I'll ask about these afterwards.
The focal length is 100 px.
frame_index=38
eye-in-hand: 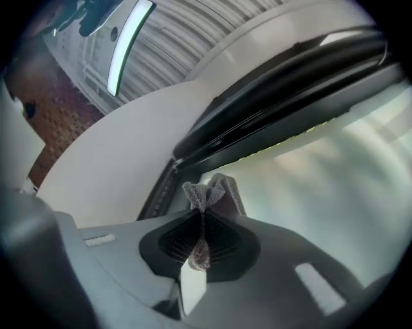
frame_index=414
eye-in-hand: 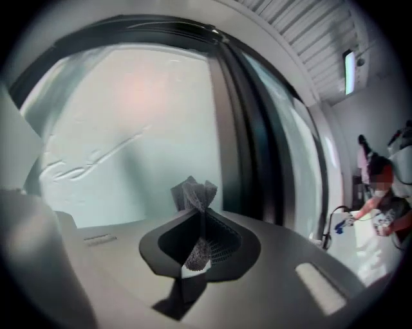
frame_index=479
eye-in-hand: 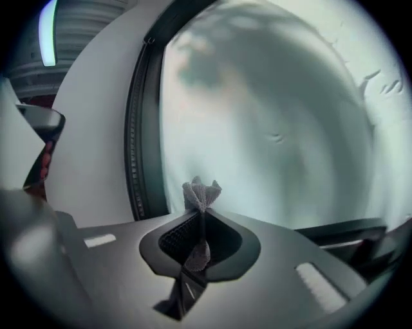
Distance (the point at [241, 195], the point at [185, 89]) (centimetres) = 25.4
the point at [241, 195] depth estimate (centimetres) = 15.2
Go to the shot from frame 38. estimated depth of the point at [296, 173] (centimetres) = 10.6
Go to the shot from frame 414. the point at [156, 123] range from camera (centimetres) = 16.0
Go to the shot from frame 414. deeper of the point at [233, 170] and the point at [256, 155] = point at [233, 170]
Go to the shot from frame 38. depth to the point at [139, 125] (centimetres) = 32.6
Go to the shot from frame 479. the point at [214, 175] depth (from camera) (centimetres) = 17.8
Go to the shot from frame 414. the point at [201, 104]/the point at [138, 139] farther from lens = point at [201, 104]
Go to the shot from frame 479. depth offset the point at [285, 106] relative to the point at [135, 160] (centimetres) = -16.2
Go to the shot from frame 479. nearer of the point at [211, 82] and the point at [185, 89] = point at [211, 82]
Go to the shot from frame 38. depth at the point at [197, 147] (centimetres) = 22.8
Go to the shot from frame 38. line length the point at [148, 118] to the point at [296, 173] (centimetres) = 49.6
